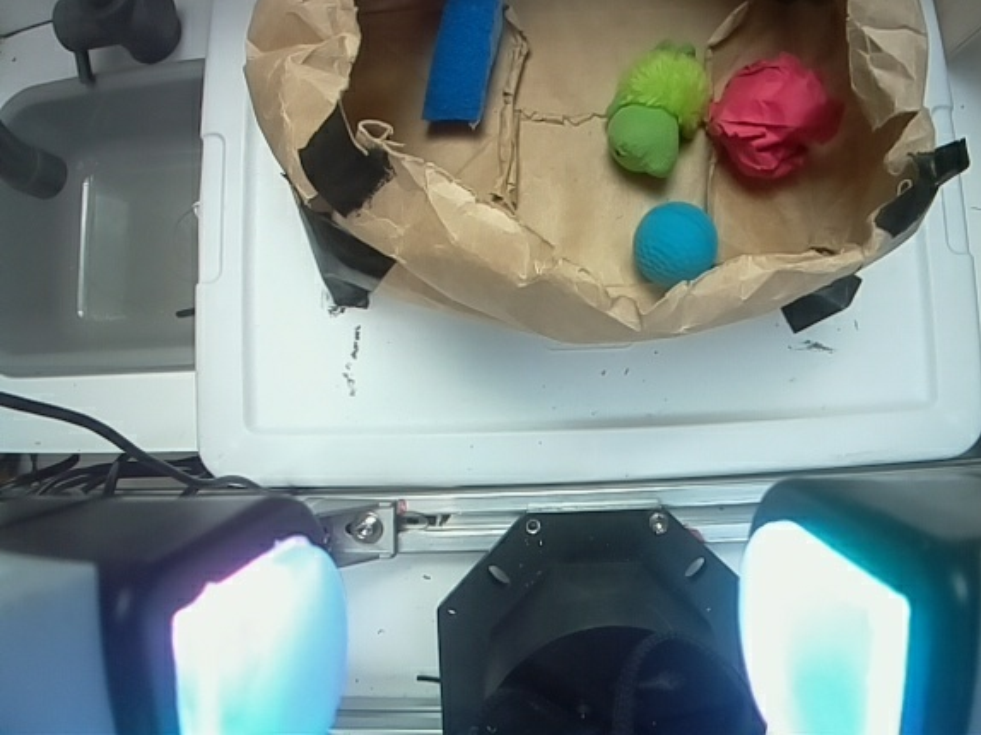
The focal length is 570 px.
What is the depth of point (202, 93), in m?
0.338
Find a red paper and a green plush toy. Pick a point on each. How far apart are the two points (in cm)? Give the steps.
Red paper: at (773, 111), depth ≈ 25.5 cm
Green plush toy: at (658, 106), depth ≈ 27.3 cm
Gap in the image plane ≈ 5.0 cm
Depth gap = 27.3 - 25.5 = 1.8 cm
Distance = √(gap in the image plane² + depth gap²) = √(5.0² + 1.8²) = 5.3 cm
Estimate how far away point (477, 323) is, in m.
0.295
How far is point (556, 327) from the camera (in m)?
0.187
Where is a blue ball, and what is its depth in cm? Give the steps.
Pixel: (677, 235)
Edges: (634, 256), (715, 229)
Size in pixels = √((715 - 634)² + (256 - 229)²) = 85 px
True size ≈ 3.9 cm
Depth = focal length × true size / size in pixels = 570 × 3.9 / 85 = 26.2 cm
